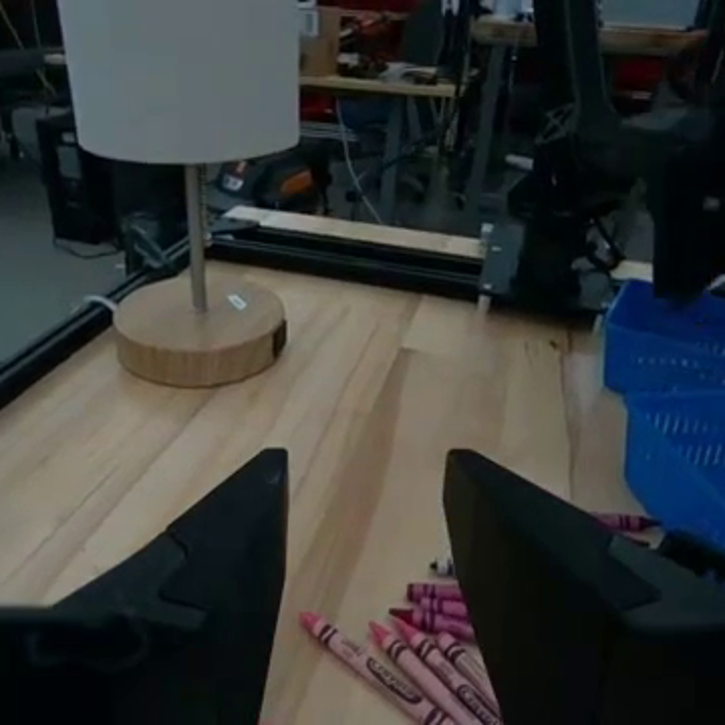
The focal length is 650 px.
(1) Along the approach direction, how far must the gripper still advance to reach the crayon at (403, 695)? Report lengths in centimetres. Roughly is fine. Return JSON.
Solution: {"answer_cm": 12}
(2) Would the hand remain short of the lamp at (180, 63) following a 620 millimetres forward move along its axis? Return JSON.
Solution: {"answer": false}
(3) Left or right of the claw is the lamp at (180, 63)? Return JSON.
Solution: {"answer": "left"}
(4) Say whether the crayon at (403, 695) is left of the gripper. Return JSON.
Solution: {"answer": false}
